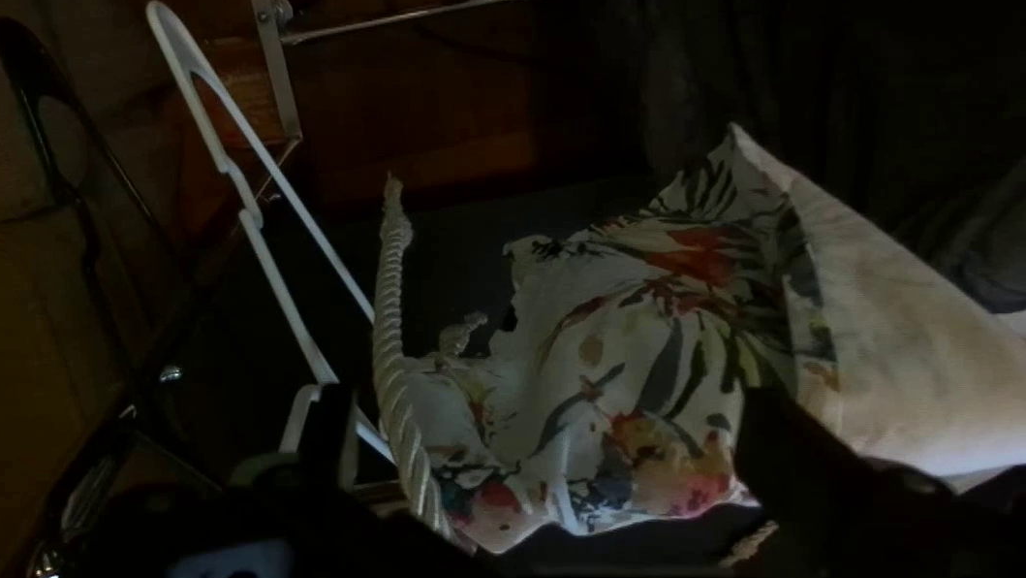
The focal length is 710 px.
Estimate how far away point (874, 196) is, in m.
0.44
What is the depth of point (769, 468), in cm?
14.7
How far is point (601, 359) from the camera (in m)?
0.29
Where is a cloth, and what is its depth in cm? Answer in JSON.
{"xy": [737, 288], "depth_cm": 34.7}
